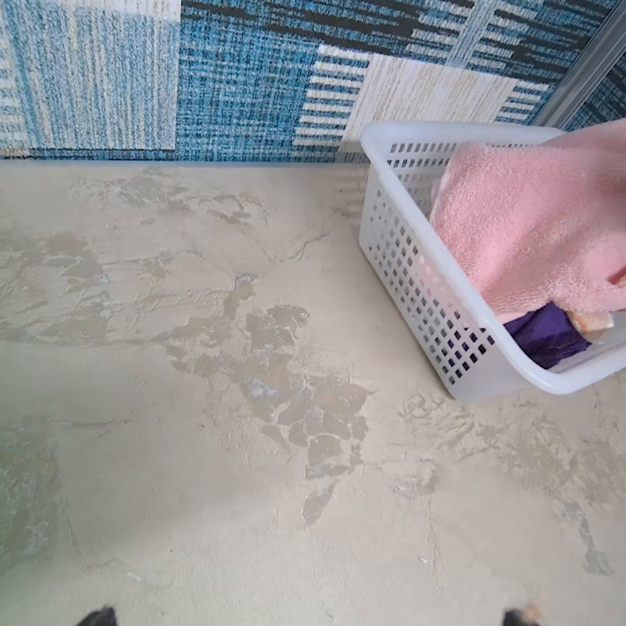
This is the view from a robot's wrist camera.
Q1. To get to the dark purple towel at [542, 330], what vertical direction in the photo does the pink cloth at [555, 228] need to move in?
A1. down

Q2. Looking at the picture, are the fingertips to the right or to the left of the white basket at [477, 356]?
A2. left

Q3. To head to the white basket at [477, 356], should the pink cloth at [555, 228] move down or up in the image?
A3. down

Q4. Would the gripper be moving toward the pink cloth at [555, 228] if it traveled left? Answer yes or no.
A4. no

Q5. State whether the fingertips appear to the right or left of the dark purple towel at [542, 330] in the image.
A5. left

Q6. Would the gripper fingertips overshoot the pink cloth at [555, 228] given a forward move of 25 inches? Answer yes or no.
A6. yes

